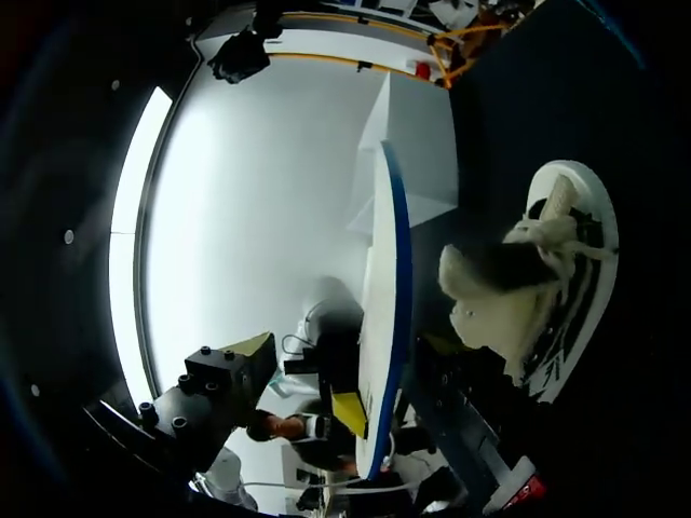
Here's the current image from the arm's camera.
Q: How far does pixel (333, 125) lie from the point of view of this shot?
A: 153.2cm or so.
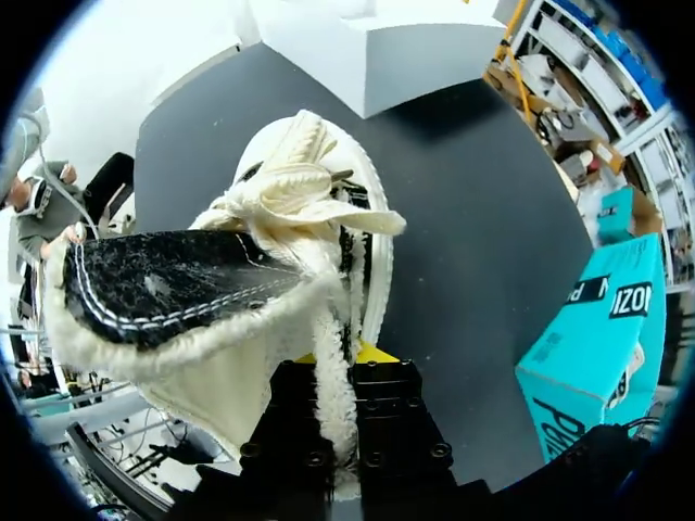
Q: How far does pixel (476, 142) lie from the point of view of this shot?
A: 26.1cm or so.
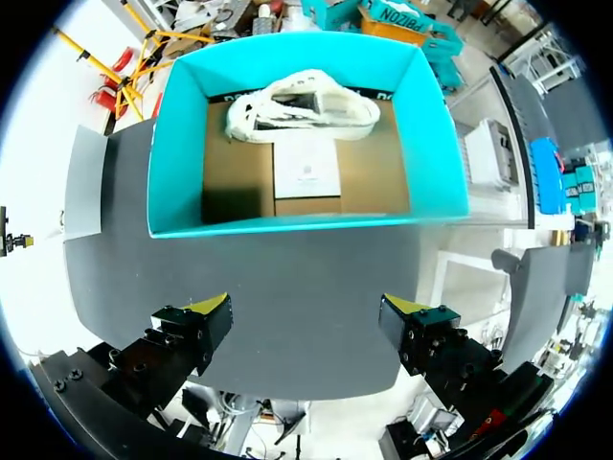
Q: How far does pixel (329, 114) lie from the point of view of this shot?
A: 27.3cm or so.
